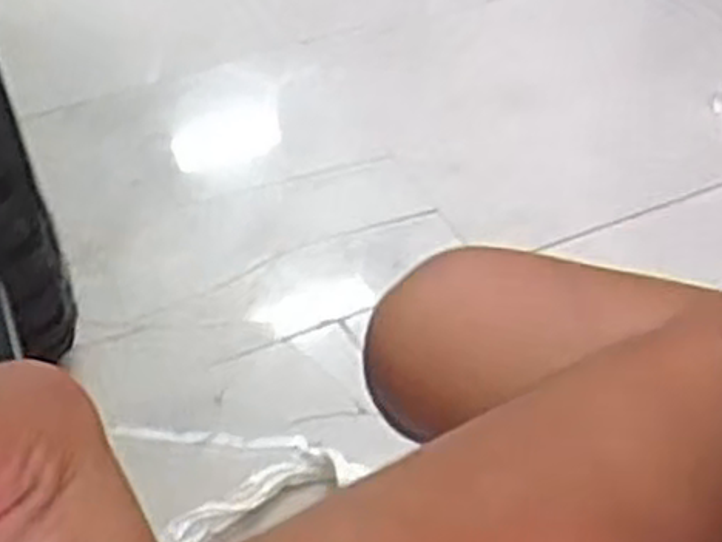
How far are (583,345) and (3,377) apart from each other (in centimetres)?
43.6

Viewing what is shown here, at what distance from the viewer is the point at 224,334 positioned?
1230 mm

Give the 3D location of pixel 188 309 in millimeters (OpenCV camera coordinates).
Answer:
(-200, 45, 1260)

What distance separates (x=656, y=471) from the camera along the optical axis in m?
0.318

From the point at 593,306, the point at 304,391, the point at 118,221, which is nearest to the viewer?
the point at 593,306

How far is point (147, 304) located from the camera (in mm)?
1358

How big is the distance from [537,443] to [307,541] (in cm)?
8.2

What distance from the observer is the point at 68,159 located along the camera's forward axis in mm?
1414

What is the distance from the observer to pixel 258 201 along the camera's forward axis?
142.1cm

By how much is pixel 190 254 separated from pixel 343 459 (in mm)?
464

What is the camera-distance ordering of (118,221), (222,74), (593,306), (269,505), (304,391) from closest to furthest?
(593,306), (269,505), (304,391), (118,221), (222,74)

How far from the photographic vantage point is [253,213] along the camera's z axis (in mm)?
1424

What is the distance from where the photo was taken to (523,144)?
1.551 meters

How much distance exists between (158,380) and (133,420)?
64 millimetres

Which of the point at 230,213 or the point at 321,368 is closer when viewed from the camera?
the point at 321,368

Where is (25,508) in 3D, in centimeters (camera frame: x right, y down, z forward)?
(-5.6, 4.0, 18.1)

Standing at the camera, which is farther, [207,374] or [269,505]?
[207,374]

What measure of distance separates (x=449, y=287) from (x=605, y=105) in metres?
1.076

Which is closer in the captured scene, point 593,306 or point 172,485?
point 593,306

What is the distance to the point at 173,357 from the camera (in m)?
1.202

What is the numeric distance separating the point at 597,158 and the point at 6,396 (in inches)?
57.23

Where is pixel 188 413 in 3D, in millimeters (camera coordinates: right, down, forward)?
(-180, 148, 1136)

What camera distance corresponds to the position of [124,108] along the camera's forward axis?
5.392 feet
